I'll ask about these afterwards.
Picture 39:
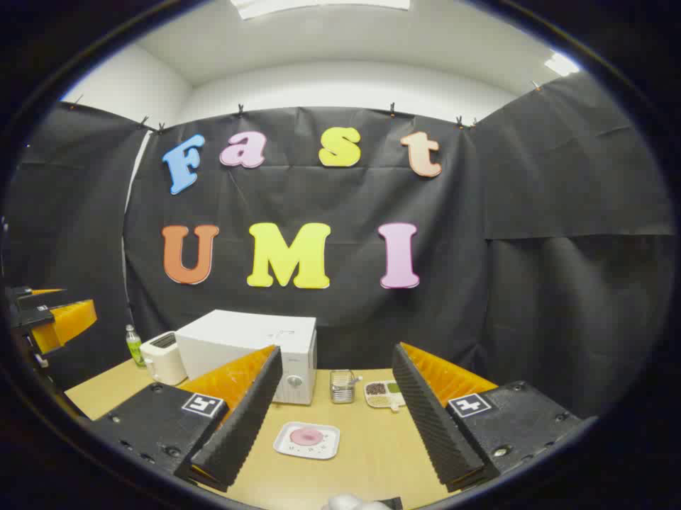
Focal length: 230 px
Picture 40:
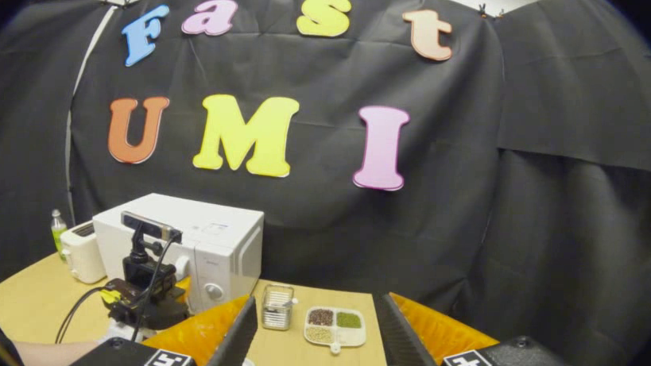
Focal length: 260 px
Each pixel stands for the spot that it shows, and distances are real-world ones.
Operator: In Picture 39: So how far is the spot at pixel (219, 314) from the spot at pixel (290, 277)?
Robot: Approx. 33.8 cm.
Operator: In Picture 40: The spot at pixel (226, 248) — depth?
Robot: Approx. 47.6 cm.
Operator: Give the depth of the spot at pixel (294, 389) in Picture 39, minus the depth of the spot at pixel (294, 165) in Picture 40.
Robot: -28.8 cm.
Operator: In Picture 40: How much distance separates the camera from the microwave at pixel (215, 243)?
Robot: Approx. 48.5 cm.
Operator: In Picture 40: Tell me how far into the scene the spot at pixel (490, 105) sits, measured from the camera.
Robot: Approx. 74.7 cm.
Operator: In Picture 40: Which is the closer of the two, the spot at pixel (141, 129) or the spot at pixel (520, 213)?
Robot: The spot at pixel (520, 213).
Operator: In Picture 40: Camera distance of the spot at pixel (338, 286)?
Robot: Approx. 85.7 cm.
